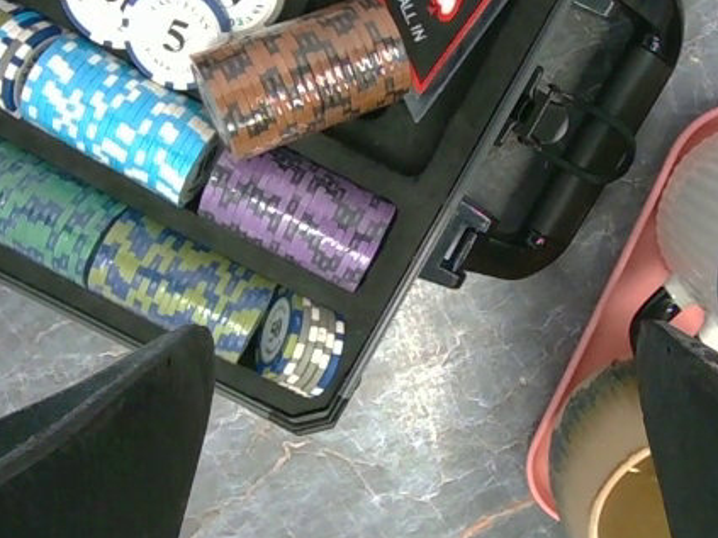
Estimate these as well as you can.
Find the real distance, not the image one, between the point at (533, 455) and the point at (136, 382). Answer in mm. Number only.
285

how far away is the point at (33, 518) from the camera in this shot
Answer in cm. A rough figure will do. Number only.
8

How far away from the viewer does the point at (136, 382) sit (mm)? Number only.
112

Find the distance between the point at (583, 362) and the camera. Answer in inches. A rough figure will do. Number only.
14

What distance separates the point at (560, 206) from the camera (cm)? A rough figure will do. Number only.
31

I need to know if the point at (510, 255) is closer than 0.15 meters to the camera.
no

